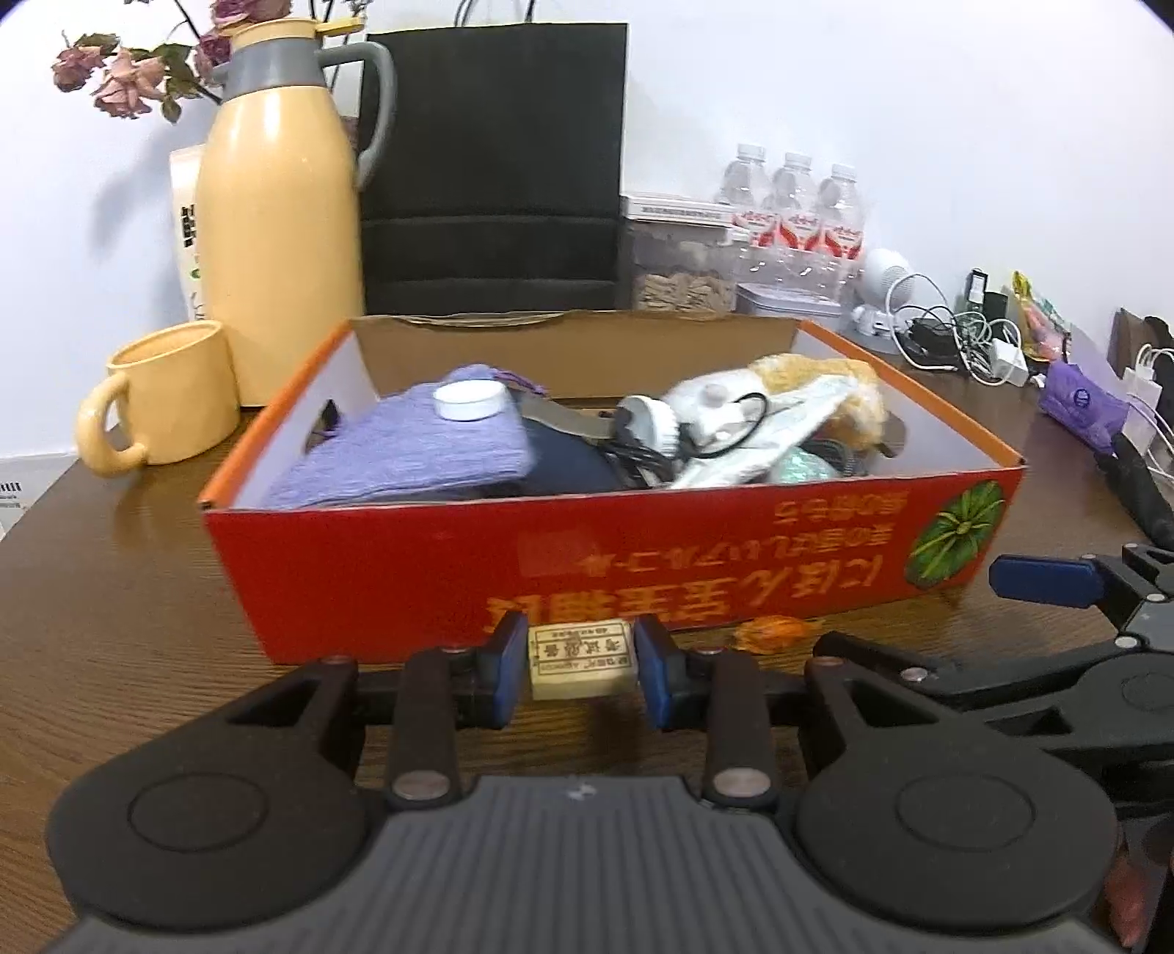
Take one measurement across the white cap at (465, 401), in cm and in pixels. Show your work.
Actual size: about 3.4 cm
Edges: (434, 404), (512, 397)
Size in the image = sqrt((512 - 434)^2 + (404 - 397)^2) = 78 px
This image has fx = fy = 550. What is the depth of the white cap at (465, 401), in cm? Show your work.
Depth = focal length * actual size / size in the image = 550 * 3.4 / 78 = 24.0 cm
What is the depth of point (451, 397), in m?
0.222
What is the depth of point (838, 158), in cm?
54.7
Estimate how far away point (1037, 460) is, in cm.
37.3
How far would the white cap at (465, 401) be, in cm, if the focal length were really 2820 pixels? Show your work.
Depth = focal length * actual size / size in the image = 2820 * 3.4 / 78 = 122.9 cm
